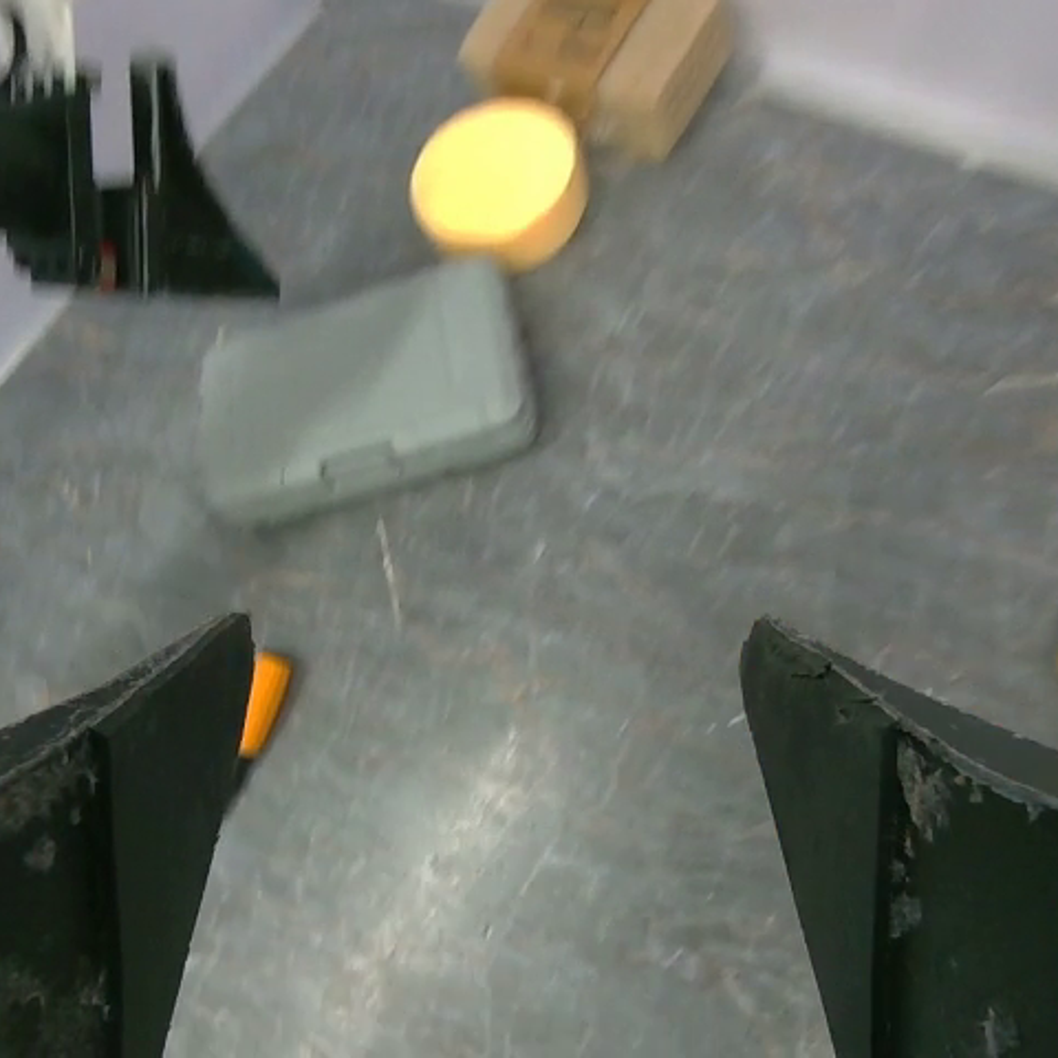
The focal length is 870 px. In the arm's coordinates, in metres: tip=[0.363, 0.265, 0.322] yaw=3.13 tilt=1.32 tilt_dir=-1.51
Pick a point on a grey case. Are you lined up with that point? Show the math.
Grey case: pixel (389, 386)
Spot straight below the gripper: (659, 819)
Offset right in the image: about -0.127 m
Offset up in the image: about 0.234 m
Image right, in the arm's axes = (cos(yaw), sin(yaw)) = (cos(3.13), sin(3.13)) = (-1.000, 0.012)
Image up, in the arm's axes = (-sin(yaw), cos(yaw)) = (-0.012, -1.000)
Move = offset right * image right + offset up * image up = -0.127 * (-1.000, 0.012) + 0.234 * (-0.012, -1.000) = (0.124, -0.236) m
Goal = tip + move = (0.363, 0.265) + (0.124, -0.236) = (0.487, 0.029) m
Distance to move = sqrt(0.124^2 + (-0.236)^2) = 0.267 m
Lined up (within 0.02 m)? 0.267 >= 0.02, so no
